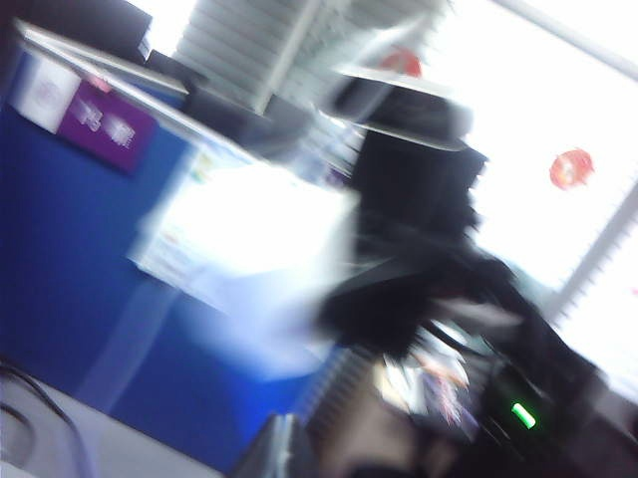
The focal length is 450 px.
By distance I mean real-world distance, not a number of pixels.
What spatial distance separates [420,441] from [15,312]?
1331mm

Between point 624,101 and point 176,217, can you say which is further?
point 624,101

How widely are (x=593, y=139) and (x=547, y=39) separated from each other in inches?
16.55

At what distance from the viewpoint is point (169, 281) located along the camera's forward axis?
2.104ft

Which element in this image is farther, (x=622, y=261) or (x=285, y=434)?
(x=622, y=261)

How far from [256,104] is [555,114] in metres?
1.182

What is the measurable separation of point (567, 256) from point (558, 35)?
846 mm

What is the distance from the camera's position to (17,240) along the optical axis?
654 mm

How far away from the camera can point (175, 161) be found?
61.5cm

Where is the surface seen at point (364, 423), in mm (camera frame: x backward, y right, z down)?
(-1593, 129, 645)

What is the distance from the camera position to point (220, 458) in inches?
27.22

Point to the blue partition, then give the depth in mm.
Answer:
(60,259), 654 mm

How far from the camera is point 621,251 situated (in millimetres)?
1762

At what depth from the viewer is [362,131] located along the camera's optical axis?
0.228 metres

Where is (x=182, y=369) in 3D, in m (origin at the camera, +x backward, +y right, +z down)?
(-0.671, -0.214, 0.192)

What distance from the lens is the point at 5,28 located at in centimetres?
59.0

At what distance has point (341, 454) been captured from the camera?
1.618 metres

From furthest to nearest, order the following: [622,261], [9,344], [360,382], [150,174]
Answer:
[622,261], [360,382], [9,344], [150,174]
